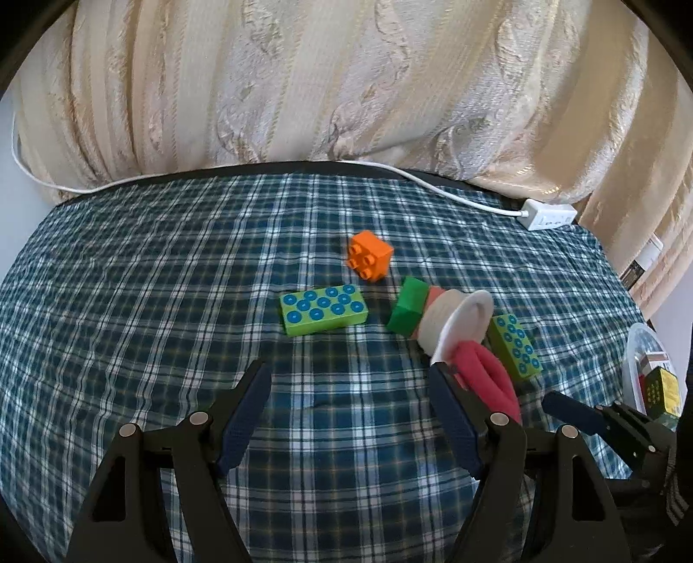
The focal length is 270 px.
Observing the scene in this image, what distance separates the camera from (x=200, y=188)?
0.318m

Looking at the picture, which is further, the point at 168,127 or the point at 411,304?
the point at 168,127

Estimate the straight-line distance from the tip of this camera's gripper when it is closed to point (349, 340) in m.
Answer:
0.063

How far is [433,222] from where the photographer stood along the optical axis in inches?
12.29

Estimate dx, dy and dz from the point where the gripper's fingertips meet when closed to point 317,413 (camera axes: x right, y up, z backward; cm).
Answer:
(-1.9, -4.1, -2.4)

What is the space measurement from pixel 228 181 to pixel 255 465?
35.4 centimetres

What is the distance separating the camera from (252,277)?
0.223 m

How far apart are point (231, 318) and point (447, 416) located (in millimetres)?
167

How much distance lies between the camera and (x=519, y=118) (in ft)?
0.877

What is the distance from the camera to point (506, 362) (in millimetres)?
183

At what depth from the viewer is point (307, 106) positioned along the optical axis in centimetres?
30.5

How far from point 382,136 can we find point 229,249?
267mm

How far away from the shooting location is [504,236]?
32.2 centimetres

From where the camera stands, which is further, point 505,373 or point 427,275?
point 427,275

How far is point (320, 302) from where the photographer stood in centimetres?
19.5

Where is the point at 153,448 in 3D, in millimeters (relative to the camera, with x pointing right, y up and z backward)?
(-61, -48, -56)

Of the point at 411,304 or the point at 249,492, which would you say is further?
the point at 411,304

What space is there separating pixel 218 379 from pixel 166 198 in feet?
0.975

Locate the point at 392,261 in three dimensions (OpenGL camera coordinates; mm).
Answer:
(44, 31, -256)

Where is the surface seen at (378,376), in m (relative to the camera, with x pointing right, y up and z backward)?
(0.022, -0.057, -0.176)

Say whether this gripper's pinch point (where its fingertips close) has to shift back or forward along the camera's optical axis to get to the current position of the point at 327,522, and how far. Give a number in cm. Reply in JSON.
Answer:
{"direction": "back", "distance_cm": 2.1}

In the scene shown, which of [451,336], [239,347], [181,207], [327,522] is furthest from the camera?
[181,207]

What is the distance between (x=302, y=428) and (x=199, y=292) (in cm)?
14.2

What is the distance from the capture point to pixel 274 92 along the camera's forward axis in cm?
28.3

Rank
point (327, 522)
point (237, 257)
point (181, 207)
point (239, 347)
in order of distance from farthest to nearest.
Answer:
point (181, 207) > point (237, 257) > point (239, 347) > point (327, 522)

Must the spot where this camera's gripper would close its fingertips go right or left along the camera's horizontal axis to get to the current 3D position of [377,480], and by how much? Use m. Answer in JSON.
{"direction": "right", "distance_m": 0.018}

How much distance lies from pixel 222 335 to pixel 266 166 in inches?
11.71
